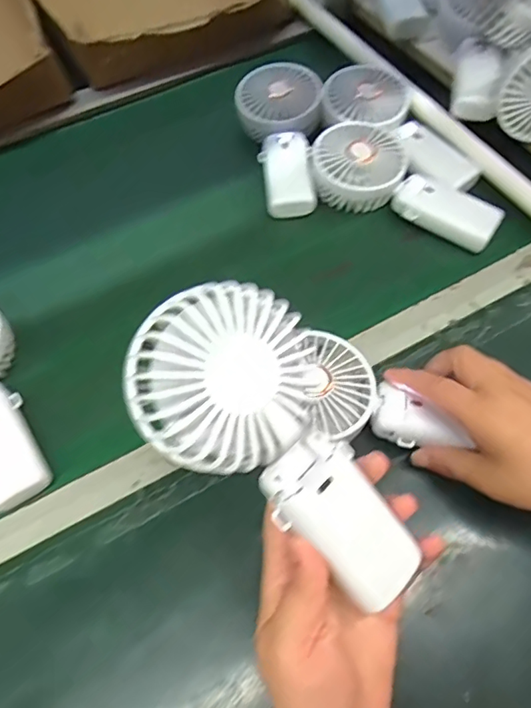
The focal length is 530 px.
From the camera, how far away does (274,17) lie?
2.067 ft

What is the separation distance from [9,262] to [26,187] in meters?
0.08

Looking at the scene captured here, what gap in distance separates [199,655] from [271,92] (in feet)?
1.65

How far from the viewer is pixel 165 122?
0.53m

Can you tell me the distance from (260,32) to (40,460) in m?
0.55

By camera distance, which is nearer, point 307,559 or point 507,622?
point 307,559

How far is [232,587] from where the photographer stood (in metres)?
0.35

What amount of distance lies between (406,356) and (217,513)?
192 mm

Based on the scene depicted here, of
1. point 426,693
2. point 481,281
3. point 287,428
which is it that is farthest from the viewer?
point 481,281

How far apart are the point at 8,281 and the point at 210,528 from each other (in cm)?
35.6

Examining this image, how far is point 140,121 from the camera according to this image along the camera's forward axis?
1.742 ft

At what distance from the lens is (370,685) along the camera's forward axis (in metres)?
0.27

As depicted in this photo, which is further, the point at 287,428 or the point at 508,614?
the point at 508,614

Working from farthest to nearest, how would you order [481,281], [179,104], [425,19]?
1. [425,19]
2. [179,104]
3. [481,281]

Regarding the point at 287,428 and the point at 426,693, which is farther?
the point at 426,693

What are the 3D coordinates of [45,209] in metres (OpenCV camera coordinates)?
(-0.230, -0.151, 0.555)

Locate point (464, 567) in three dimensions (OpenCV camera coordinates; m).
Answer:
(0.131, 0.141, 0.350)

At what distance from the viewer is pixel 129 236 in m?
0.56

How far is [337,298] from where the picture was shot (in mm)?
518

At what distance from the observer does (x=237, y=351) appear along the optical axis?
0.23 m

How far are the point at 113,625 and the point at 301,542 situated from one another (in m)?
0.16

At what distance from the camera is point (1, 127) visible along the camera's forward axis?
0.57 m

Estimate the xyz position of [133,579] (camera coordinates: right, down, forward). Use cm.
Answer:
(-8.8, 14.9, 35.2)
